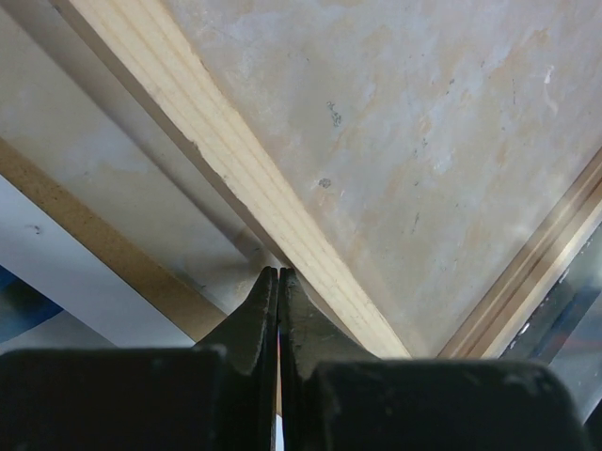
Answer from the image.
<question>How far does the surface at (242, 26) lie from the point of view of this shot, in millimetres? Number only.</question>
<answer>115</answer>
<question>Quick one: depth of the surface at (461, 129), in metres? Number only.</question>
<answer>0.199</answer>
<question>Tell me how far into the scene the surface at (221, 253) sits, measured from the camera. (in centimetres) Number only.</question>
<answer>13.8</answer>
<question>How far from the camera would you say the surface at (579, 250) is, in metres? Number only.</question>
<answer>0.371</answer>
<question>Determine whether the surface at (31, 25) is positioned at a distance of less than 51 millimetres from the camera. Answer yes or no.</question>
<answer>No.</answer>
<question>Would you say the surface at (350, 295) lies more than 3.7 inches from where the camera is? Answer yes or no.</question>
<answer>Yes.</answer>
